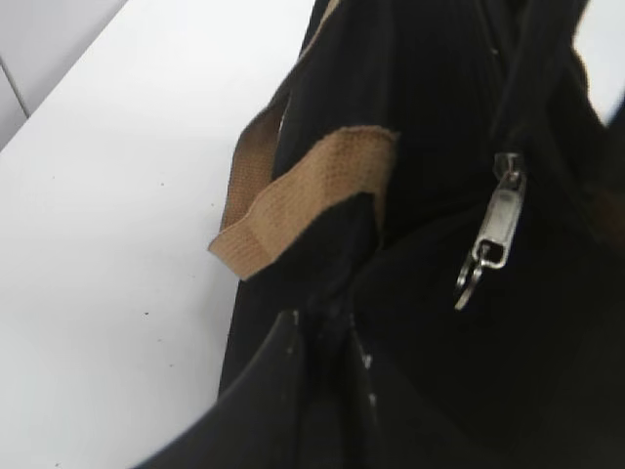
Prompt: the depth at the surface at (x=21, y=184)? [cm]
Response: ~37.9 centimetres

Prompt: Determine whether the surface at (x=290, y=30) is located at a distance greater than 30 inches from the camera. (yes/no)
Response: no

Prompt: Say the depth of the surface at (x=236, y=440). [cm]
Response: ~6.7 centimetres

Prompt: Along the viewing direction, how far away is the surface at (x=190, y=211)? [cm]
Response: ~37.2 centimetres

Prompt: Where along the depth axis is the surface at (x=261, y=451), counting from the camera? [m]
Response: ~0.064 metres

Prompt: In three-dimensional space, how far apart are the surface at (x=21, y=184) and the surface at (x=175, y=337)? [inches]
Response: ~7.4 inches

